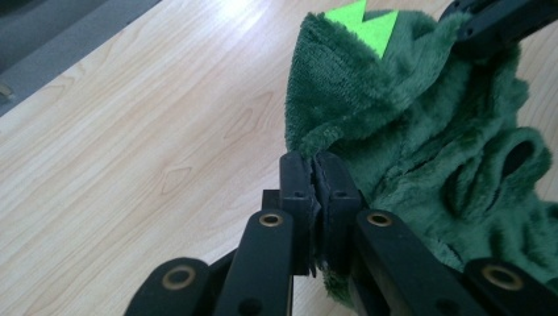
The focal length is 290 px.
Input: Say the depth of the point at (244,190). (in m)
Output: From the lens, the point at (244,190) is about 0.226 m away.
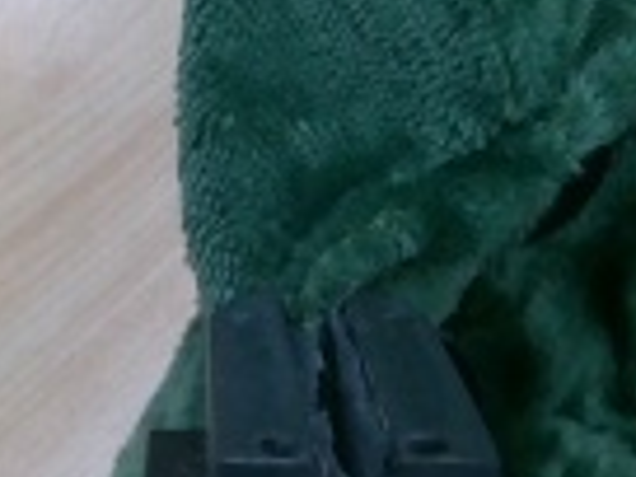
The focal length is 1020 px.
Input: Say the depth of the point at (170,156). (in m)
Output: From the lens, the point at (170,156) is about 0.224 m away.
